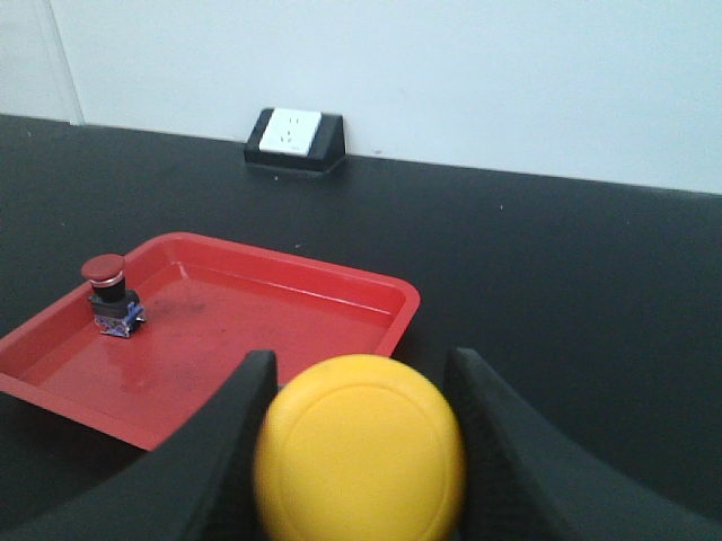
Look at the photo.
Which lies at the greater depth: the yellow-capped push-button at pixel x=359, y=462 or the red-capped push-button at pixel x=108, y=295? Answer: The red-capped push-button sits farther back.
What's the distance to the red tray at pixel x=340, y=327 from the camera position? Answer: Somewhere near 21.9 in.
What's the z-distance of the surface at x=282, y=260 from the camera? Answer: That's 24.0 in.
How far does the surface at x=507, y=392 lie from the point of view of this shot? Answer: Somewhere near 3.8 in.
